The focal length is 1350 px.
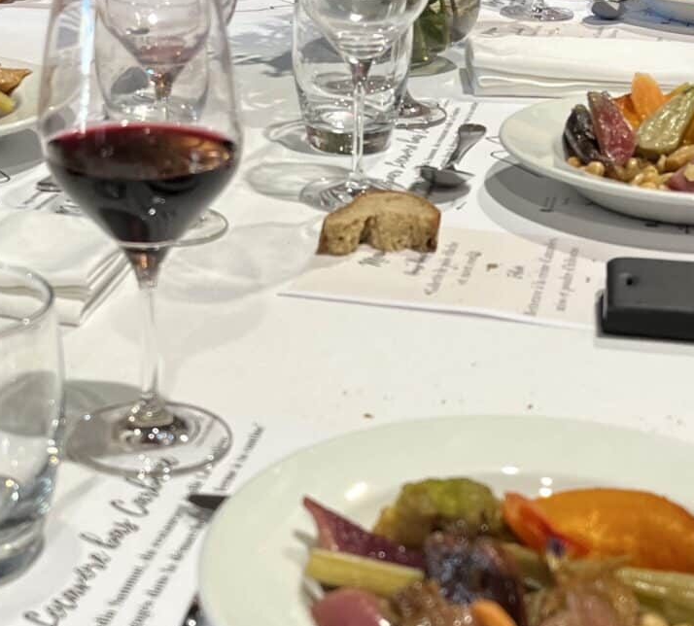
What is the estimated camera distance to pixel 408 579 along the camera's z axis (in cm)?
58

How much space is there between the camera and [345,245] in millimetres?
1012

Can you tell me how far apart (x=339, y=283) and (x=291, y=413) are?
19 centimetres

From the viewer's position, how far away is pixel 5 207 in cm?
106

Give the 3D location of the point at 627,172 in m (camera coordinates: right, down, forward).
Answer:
(0.23, -0.12, 1.11)

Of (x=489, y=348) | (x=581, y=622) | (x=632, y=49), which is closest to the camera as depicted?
(x=581, y=622)

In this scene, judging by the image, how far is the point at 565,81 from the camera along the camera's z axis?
1.37 metres

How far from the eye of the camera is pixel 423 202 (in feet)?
3.38

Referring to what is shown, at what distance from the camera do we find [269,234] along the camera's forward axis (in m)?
1.05

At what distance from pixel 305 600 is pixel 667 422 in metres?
0.31

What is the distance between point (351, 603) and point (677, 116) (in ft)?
2.37

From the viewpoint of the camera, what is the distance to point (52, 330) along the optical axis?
61cm

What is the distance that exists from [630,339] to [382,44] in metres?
0.36

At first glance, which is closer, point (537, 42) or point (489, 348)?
point (489, 348)

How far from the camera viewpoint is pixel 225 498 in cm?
67

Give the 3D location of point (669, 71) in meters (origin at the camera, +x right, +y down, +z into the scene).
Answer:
(0.33, -0.25, 1.37)

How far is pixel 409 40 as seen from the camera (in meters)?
1.20

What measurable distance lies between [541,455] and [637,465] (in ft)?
0.15

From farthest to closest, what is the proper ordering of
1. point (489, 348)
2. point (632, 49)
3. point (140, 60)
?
point (632, 49) > point (489, 348) > point (140, 60)

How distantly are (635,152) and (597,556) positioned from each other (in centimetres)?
60

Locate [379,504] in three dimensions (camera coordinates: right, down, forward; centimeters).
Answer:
(2, 9, 65)
